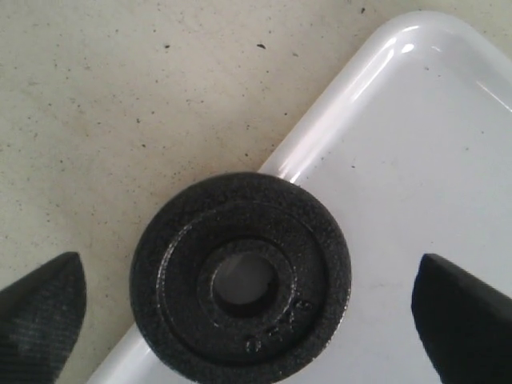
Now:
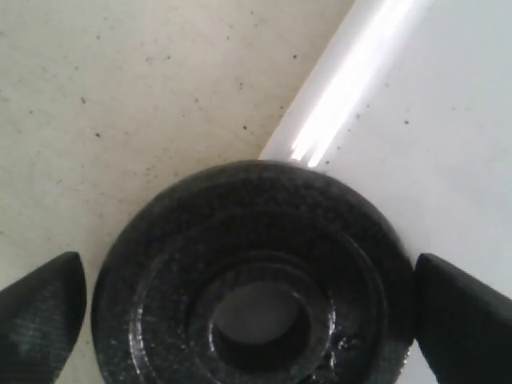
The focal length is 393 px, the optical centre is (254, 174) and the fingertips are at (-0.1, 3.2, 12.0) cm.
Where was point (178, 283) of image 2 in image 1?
[194, 247]
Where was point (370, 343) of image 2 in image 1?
[317, 308]
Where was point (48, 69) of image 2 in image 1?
[117, 96]
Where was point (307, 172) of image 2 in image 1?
[289, 183]
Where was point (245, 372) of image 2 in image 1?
[231, 315]
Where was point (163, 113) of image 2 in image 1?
[192, 137]
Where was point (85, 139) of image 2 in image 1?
[133, 147]
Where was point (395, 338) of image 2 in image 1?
[335, 304]
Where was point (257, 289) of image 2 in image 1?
[247, 258]
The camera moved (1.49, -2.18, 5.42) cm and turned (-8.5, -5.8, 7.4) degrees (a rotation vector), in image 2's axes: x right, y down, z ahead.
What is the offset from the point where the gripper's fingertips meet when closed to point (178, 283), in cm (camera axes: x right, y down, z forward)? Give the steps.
In image 1: (194, 247)
Lens distortion: small
Corrected for the turn = (194, 247) rotated by (8.5, 5.8, -7.4) degrees = (241, 192)
Parallax in y = 192 - 283 = -91 px
Pixels from centre = 192 - 174 = 18 px
Depth = (focal length · move down - pixels from centre · move ahead) / parallax = (393 · (-2.18) - 18 · 5.42) / (-91) = (-856.74 - 97.56) / (-91) = -954.3 / (-91) = 10.5 cm
Right of the camera = (x - centre x) · depth / focal length = (178 - 254) · 10.5 / 393 = -2.0 cm
Down from the camera = (y - centre y) · depth / focal length = (283 - 174) · 10.5 / 393 = 2.9 cm
Offset = (right, down, depth) - fingertips = (-2.0, 2.9, 10.5) - (-0.1, 3.2, 12.0) = (-1.9, -0.3, -1.5) cm
Between the fingers? maybe
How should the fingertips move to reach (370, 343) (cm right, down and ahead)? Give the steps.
In image 1: (317, 308)
Lens distortion: small
Corrected for the turn = (317, 308) rotated by (8.5, 5.8, -7.4) degrees = (368, 237)
Parallax in y = 237 - 343 = -106 px
Pixels from centre = 237 - 174 = 63 px
Depth = (focal length · move down - pixels from centre · move ahead) / parallax = (393 · (-2.18) - 63 · 5.42) / (-106) = (-856.74 - 341.46) / (-106) = -1198.2 / (-106) = 11.3 cm
Right of the camera = (x - centre x) · depth / focal length = (370 - 254) · 11.3 / 393 = 3.3 cm
Down from the camera = (y - centre y) · depth / focal length = (343 - 174) · 11.3 / 393 = 4.9 cm
Offset = (right, down, depth) - fingertips = (3.3, 4.9, 11.3) - (-0.1, 3.2, 12.0) = (3.4, 1.7, -0.7) cm
Between the fingers? maybe
